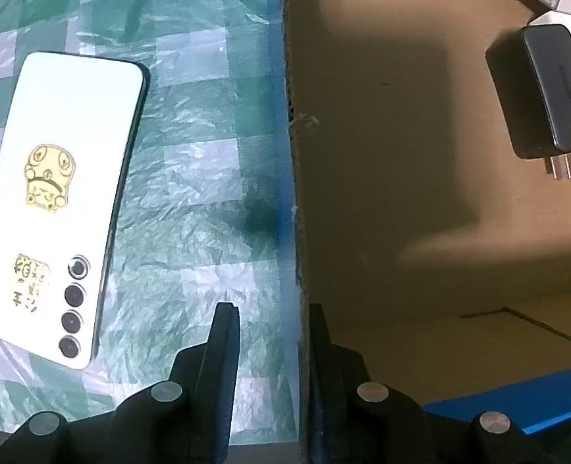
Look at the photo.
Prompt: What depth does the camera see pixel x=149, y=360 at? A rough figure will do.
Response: Around 20 centimetres.

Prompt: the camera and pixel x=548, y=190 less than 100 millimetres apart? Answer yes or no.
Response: no

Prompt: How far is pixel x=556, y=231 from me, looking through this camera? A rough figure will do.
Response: That's 21 centimetres.

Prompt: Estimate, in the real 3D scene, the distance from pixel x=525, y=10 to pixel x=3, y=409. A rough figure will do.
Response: Just about 42 centimetres.

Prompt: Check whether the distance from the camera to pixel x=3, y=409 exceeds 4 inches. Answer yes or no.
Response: yes

